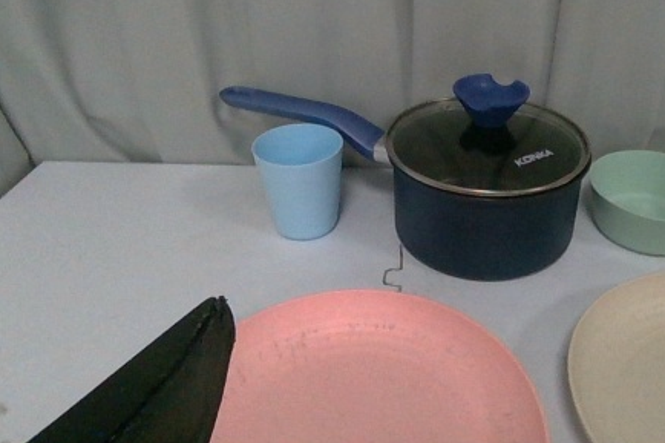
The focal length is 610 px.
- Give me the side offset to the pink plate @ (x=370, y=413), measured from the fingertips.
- Left 3.6 centimeters
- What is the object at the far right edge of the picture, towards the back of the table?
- A light green bowl
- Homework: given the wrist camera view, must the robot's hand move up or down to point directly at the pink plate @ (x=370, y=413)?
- Down
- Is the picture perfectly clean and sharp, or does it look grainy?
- The picture looks somewhat grainy and soft.
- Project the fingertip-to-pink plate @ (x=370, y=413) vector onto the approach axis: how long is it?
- 17.9 centimeters
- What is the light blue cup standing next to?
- The light blue cup is next to a dark blue saucepan with a lid.
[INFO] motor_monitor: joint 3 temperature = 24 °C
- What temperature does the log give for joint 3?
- The log gives 24 °C for joint 3.
